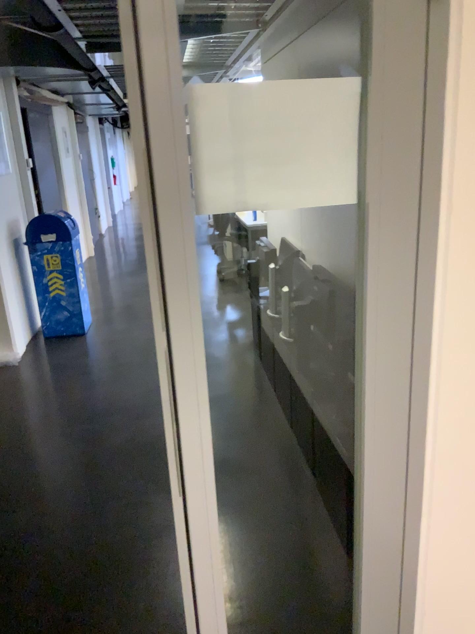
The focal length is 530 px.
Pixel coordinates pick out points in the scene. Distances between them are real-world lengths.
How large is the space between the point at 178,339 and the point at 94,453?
83.7 inches

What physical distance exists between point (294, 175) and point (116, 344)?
3.69m

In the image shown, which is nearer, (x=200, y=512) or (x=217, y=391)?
(x=200, y=512)

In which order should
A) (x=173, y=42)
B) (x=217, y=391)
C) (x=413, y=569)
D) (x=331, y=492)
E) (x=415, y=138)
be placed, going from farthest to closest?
(x=217, y=391)
(x=331, y=492)
(x=413, y=569)
(x=415, y=138)
(x=173, y=42)

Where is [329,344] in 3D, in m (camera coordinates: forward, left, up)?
(2.45, -0.43, -0.16)

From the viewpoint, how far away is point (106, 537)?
223 centimetres

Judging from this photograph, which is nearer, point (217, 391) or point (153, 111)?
point (153, 111)

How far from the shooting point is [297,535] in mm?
2191

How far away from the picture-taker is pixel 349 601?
1889mm

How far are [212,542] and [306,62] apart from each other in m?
2.50

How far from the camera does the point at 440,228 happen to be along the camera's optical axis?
95 centimetres

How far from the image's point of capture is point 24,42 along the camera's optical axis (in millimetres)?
3822

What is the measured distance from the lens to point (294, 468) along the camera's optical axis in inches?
104

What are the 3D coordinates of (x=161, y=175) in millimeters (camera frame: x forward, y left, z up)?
(872, 124, 221)

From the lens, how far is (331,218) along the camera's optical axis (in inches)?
105

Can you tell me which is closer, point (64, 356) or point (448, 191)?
point (448, 191)

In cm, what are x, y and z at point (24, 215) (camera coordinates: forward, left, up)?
(465, 186, 83)

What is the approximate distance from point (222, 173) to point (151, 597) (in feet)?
5.43

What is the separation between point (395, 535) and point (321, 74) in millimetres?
2226

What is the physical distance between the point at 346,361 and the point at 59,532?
1440 millimetres

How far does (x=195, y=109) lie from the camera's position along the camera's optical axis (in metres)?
0.89

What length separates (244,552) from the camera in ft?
6.94

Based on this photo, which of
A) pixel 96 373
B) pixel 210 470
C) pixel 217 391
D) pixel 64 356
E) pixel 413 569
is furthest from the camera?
pixel 64 356
